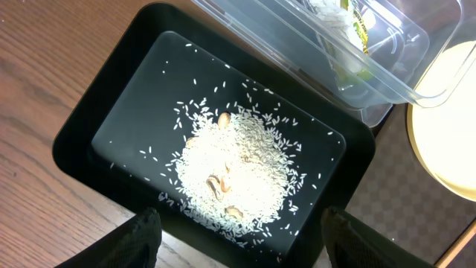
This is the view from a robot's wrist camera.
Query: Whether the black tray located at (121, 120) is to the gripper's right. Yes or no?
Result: no
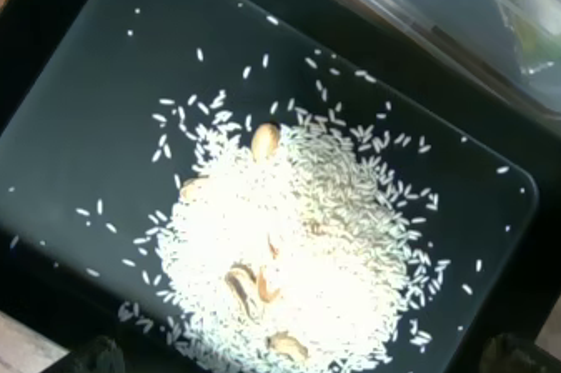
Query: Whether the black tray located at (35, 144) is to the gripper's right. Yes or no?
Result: no
